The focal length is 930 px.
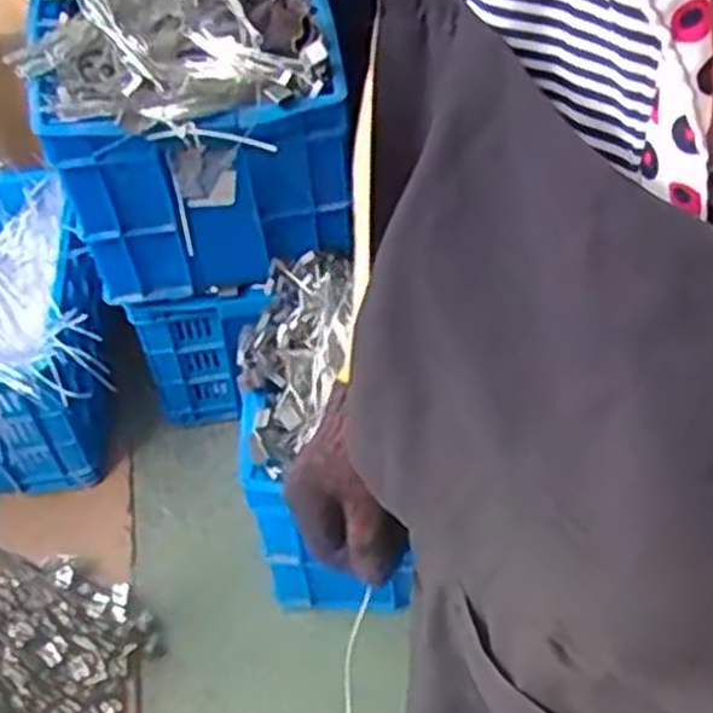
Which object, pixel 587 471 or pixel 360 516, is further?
pixel 360 516

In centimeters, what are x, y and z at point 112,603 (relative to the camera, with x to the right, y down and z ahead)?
(-38.3, 39.1, 145.8)

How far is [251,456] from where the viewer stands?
124.8 centimetres

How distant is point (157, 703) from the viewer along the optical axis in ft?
4.396

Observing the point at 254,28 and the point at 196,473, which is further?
the point at 196,473

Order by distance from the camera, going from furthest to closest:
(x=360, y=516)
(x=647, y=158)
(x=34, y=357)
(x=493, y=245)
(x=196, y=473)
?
(x=196, y=473)
(x=34, y=357)
(x=360, y=516)
(x=493, y=245)
(x=647, y=158)

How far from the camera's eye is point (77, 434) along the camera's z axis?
1.571 m

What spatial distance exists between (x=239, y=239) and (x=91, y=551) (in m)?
0.585

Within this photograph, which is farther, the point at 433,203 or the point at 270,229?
the point at 270,229

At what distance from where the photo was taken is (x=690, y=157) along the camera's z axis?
20.6 cm

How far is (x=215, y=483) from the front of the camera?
1.644 m

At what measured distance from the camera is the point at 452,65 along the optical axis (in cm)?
26.0

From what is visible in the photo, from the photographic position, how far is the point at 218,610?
4.811 feet

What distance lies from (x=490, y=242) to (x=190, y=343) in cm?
135.9

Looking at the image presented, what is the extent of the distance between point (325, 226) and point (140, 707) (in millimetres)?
762

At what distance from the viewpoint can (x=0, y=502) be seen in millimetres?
1565

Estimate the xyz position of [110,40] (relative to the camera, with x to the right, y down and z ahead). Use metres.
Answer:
(-0.326, -0.418, 1.302)

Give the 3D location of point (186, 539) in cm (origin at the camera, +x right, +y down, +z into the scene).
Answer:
(-28.7, 31.2, 157.3)

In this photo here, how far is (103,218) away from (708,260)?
1255mm

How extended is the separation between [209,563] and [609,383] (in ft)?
4.518

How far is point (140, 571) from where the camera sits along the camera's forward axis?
153.0 cm

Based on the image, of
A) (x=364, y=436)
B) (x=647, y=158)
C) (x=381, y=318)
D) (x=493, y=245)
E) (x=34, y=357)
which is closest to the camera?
(x=647, y=158)

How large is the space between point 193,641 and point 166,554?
0.181 m
